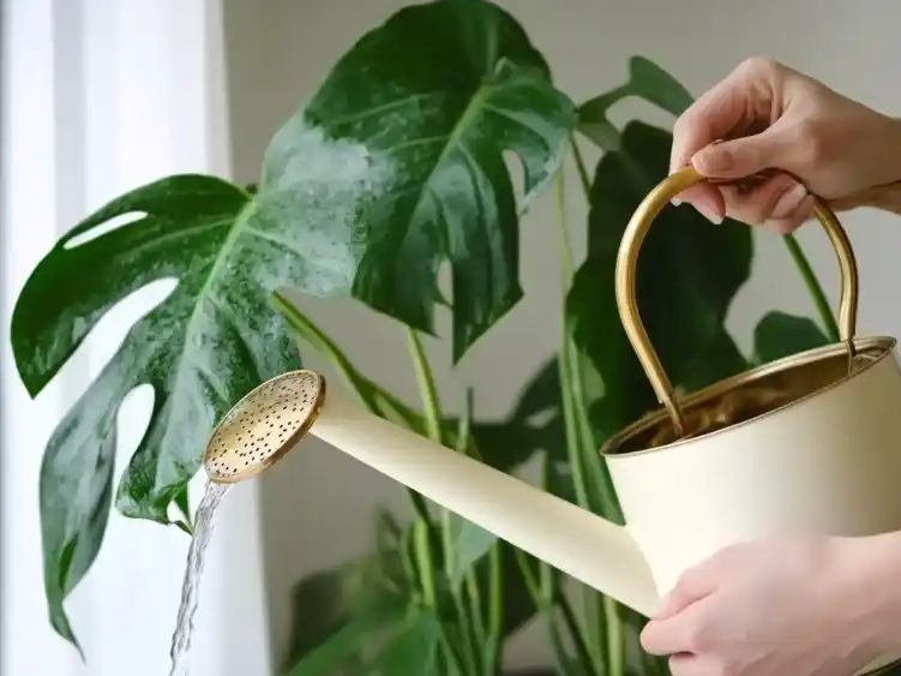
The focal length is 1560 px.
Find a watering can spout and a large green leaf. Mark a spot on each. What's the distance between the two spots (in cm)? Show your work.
Watering can spout: pixel (431, 478), depth ≈ 78.7 cm
Large green leaf: pixel (155, 348), depth ≈ 92.4 cm
Gap across the image ≈ 18.4 cm
Depth gap = 92.4 - 78.7 = 13.7 cm
Straight-line distance = √(gap across the image² + depth gap²) = √(18.4² + 13.7²) = 22.9 cm
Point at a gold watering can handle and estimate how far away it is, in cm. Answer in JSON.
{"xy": [846, 297], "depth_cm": 82.1}
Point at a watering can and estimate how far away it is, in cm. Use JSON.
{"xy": [678, 450], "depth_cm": 73.4}
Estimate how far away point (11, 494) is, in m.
1.036
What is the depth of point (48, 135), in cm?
104.6
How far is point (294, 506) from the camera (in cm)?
122.2
